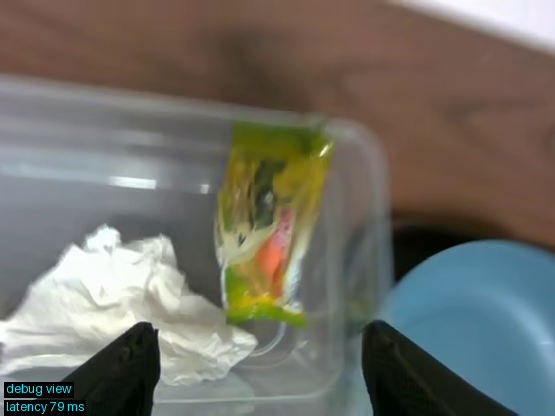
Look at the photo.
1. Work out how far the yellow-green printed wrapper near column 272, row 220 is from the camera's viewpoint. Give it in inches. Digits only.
7.5
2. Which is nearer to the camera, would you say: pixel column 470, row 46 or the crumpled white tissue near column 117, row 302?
crumpled white tissue near column 117, row 302
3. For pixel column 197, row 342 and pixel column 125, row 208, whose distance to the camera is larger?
pixel column 125, row 208
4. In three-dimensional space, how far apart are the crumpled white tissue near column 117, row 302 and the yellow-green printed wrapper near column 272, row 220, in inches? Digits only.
3.8
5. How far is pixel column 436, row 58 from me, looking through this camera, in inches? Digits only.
13.6
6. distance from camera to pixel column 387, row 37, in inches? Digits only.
13.3
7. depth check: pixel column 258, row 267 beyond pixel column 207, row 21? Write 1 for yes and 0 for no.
0
